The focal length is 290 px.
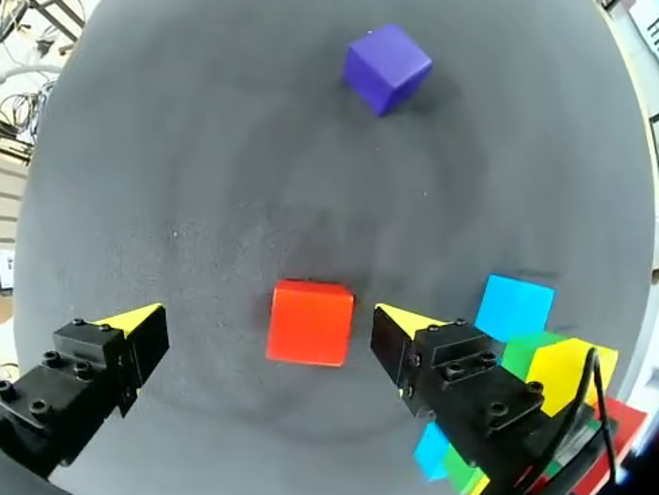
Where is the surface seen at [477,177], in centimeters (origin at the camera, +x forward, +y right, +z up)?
(13.9, 8.3, 3.5)

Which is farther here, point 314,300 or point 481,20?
point 481,20

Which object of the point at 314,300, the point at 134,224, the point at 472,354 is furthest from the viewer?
the point at 134,224

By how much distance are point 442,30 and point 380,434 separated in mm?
251

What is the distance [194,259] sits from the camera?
0.421 ft

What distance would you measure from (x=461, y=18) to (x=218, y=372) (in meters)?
0.273

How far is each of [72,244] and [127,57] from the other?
13.0 cm

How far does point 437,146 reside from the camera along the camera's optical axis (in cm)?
13.7

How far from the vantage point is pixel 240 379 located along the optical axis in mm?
132

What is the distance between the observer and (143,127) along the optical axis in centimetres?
12.4

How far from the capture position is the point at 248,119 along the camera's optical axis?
12.9cm

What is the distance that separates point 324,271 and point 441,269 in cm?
6.0

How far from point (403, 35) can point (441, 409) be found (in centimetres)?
14.5

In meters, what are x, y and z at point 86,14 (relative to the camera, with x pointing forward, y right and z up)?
(0.755, -1.372, 1.348)

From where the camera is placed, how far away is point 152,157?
0.125 m

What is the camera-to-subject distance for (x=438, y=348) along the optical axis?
6.8cm

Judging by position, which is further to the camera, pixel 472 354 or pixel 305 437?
pixel 305 437

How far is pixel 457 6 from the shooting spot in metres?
0.138

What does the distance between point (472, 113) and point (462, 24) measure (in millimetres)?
76

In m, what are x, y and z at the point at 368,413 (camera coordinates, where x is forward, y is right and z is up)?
(0.138, 0.025, -0.092)

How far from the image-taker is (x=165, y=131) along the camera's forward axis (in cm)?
12.5

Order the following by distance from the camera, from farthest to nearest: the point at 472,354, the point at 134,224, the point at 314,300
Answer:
the point at 134,224, the point at 314,300, the point at 472,354

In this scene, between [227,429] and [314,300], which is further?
[227,429]
